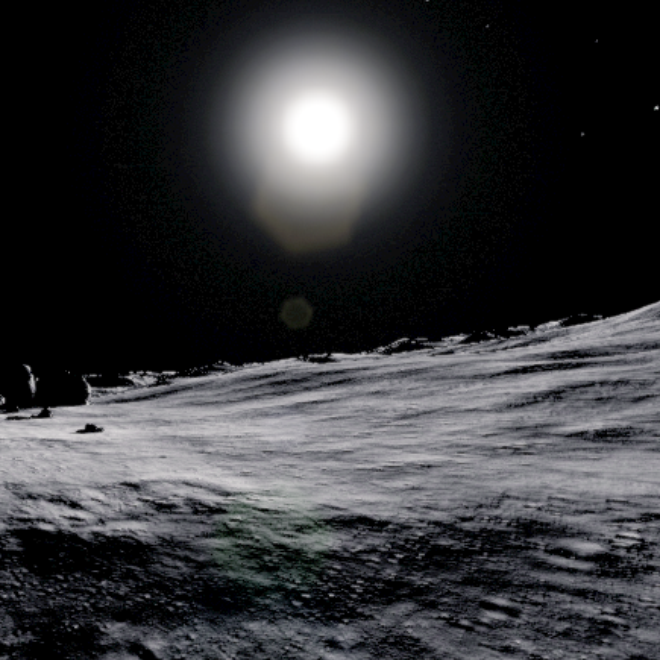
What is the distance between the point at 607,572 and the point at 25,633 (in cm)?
1499

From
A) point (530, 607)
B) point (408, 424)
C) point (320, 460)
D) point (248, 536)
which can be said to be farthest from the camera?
point (408, 424)

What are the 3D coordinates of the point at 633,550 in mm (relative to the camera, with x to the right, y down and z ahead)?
(8708, 6456, 14356)

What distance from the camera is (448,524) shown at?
17.0m

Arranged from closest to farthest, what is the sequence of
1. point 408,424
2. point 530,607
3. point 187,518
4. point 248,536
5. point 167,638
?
point 167,638 < point 530,607 < point 248,536 < point 187,518 < point 408,424

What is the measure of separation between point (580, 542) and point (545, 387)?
35446 millimetres

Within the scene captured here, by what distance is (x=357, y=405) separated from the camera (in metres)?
53.9

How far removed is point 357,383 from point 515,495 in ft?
197

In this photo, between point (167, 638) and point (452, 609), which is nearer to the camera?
point (167, 638)

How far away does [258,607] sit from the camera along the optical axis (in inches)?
478

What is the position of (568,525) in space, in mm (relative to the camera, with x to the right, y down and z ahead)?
(7814, 6581, 16308)

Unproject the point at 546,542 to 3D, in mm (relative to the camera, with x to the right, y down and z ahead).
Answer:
(6672, 6685, 15200)

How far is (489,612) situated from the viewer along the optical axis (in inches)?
461

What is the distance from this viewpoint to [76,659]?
9953 millimetres

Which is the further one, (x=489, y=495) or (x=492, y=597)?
(x=489, y=495)

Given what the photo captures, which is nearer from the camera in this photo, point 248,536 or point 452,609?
point 452,609

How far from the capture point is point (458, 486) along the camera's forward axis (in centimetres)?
2100

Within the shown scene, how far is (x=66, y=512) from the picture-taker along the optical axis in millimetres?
17597

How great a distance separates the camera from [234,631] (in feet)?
36.6

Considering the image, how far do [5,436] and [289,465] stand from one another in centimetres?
2382

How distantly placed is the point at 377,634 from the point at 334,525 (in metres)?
6.46

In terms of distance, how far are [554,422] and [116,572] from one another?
2874 centimetres

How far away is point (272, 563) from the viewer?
14.4m
